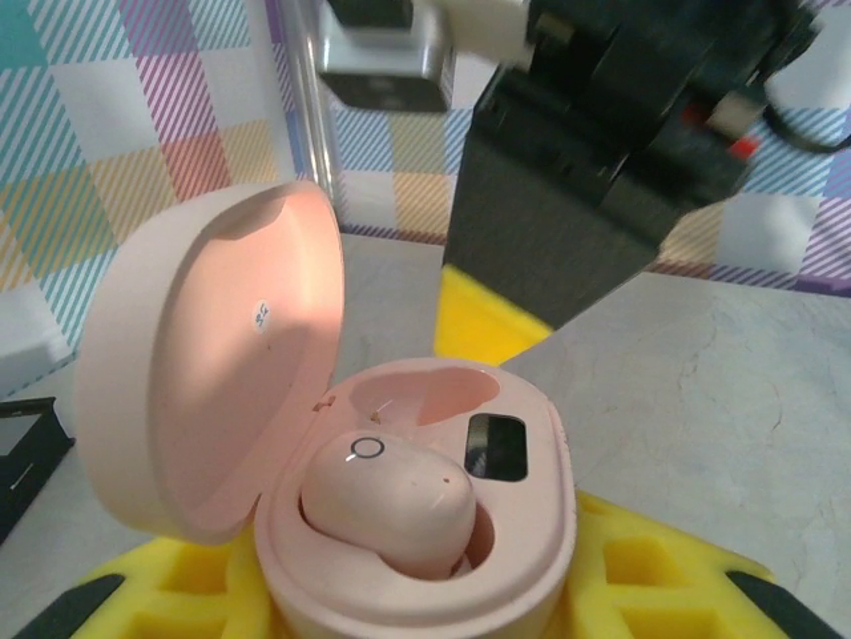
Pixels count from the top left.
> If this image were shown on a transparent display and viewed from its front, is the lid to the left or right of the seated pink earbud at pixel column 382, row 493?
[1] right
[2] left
2
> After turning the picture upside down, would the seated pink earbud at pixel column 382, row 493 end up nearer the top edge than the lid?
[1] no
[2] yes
2
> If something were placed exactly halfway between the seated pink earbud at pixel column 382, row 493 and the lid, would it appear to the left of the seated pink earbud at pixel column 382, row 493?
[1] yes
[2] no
1
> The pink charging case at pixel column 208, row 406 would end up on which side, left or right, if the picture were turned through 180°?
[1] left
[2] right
2
